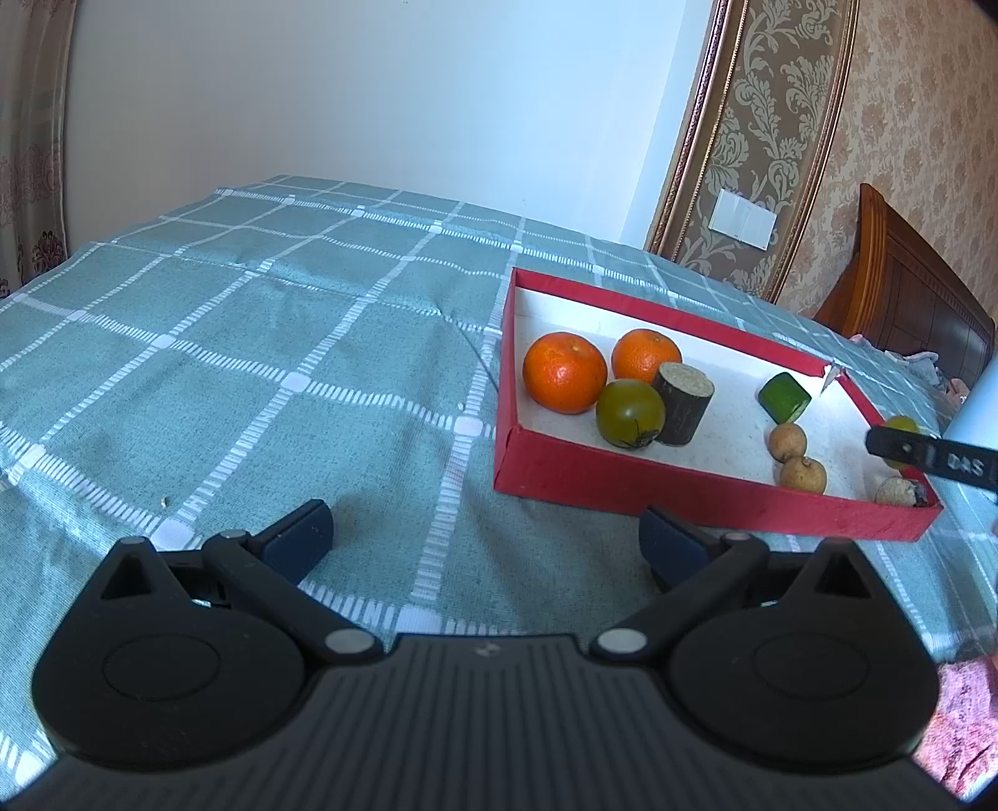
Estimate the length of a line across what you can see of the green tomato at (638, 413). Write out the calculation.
Actual size ≈ 3.4 cm
Endpoints: (595, 413), (665, 413)
Apparent size = 665 - 595 = 70 px
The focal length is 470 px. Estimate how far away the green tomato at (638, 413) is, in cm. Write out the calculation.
Distance from the camera = focal length × actual size / apparent size = 470 × 3.4 / 70 = 22.8 cm
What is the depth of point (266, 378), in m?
0.214
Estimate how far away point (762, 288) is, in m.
0.924
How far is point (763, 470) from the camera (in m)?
0.244
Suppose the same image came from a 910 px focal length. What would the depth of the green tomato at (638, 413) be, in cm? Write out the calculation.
Distance from the camera = focal length × actual size / apparent size = 910 × 3.4 / 70 = 44.2 cm
